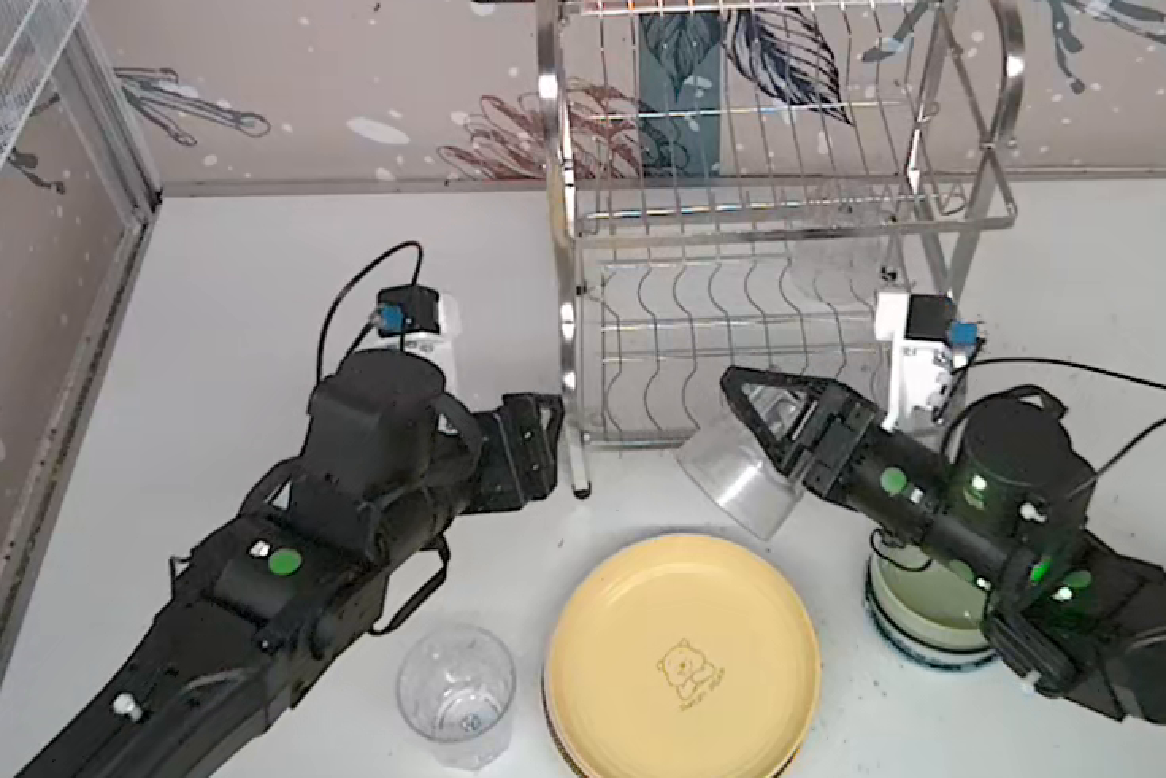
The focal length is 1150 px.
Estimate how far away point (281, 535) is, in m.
0.584
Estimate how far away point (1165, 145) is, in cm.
124.6
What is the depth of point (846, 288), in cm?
108.0
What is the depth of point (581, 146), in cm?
125.6
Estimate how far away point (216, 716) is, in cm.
50.2
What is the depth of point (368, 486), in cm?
58.9
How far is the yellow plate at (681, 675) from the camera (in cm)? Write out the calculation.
Real span ~ 20.8 cm
Edge pixels: (540, 675), (822, 675)
Span in the image = 822 - 540 = 282 px
Depth = focal length * real span / span in the image = 1150 * 20.8 / 282 = 84.8 cm
